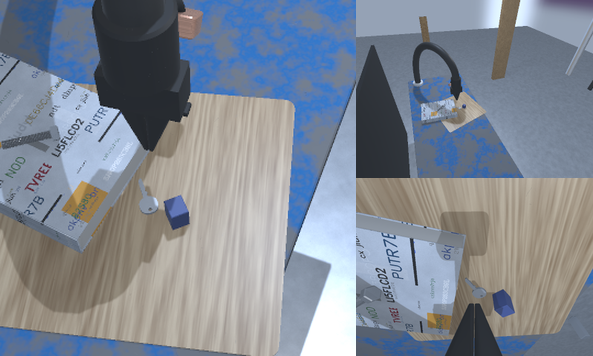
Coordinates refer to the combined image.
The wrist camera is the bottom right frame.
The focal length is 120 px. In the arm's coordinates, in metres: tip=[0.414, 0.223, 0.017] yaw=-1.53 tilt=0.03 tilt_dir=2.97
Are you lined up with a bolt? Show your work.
Bolt: pixel (368, 295)
Where the gripper would land: (475, 270)
Error right in the picture ≈ -0.110 m
Error up in the picture ≈ 0.002 m
Picture right, in the arm's axes = (cos(yaw), sin(yaw)) = (cos(-1.53), sin(-1.53)) = (0.041, -0.999)
Picture up, in the arm's axes = (-sin(yaw), cos(yaw)) = (0.999, 0.041)
Move = error right × picture right + error up × picture up = -0.110 × (0.041, -0.999) + 0.002 × (0.999, 0.041) = (-0.003, 0.110) m
Goal = tip + move = (0.414, 0.223) + (-0.003, 0.110) = (0.411, 0.333) m
Length of the move = √((-0.003)² + 0.110²) = 0.110 m
Lined up (within 0.02 m)? 0.110 ≥ 0.02, so no
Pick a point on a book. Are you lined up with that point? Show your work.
Book: pixel (407, 274)
Where the gripper would land: (475, 270)
Error right in the picture ≈ -0.069 m
Error up in the picture ≈ 0.021 m (measured parallel to the ground, though from here the point appears below the landing spot)
Picture right, in the arm's axes = (cos(yaw), sin(yaw)) = (cos(-1.53), sin(-1.53)) = (0.041, -0.999)
Picture up, in the arm's axes = (-sin(yaw), cos(yaw)) = (0.999, 0.041)
Move = error right × picture right + error up × picture up = -0.069 × (0.041, -0.999) + 0.021 × (0.999, 0.041) = (0.018, 0.070) m
Goal = tip + move = (0.414, 0.223) + (0.018, 0.070) = (0.432, 0.293) m
Length of the move = √(0.018² + 0.070²) = 0.072 m
Lined up (within 0.02 m)? 0.072 ≥ 0.02, so no
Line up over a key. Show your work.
Key: pixel (476, 290)
Where the gripper would land: (475, 270)
Error right in the picture ≈ 0.002 m
Error up in the picture ≈ -0.036 m
Picture right, in the arm's axes = (cos(yaw), sin(yaw)) = (cos(-1.53), sin(-1.53)) = (0.041, -0.999)
Picture up, in the arm's axes = (-sin(yaw), cos(yaw)) = (0.999, 0.041)
Move = error right × picture right + error up × picture up = 0.002 × (0.041, -0.999) + (-0.036) × (0.999, 0.041) = (-0.036, -0.003) m
Goal = tip + move = (0.414, 0.223) + (-0.036, -0.003) = (0.378, 0.220) m
Length of the move = √((-0.036)² + (-0.003)²) = 0.036 m
Lined up to begin with (within 0.02 m)? 0.036 ≥ 0.02, so no
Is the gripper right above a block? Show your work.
Block: pixel (503, 303)
Where the gripper would land: (475, 270)
Error right in the picture ≈ 0.037 m
Error up in the picture ≈ -0.039 m
Picture right, in the arm's axes = (cos(yaw), sin(yaw)) = (cos(-1.53), sin(-1.53)) = (0.041, -0.999)
Picture up, in the arm's axes = (-sin(yaw), cos(yaw)) = (0.999, 0.041)
Move = error right × picture right + error up × picture up = 0.037 × (0.041, -0.999) + (-0.039) × (0.999, 0.041) = (-0.037, -0.039) m
Goal = tip + move = (0.414, 0.223) + (-0.037, -0.039) = (0.377, 0.184) m
Length of the move = √((-0.037)² + (-0.039)²) = 0.054 m
Lined up (within 0.02 m)? 0.054 ≥ 0.02, so no
